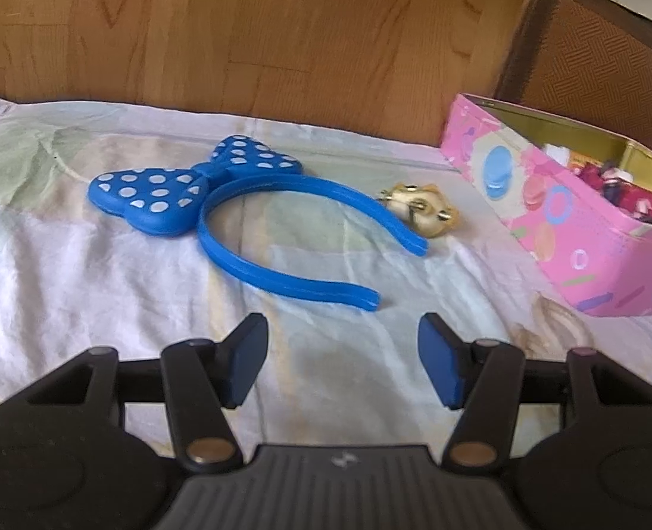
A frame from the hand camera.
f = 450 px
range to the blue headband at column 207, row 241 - 233 mm.
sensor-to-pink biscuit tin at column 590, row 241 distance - 246 mm.
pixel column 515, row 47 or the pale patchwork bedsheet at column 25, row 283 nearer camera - The pale patchwork bedsheet at column 25, row 283.
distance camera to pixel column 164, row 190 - 254 mm.
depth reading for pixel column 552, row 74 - 456 mm.
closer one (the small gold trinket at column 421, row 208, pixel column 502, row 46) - The small gold trinket at column 421, row 208.
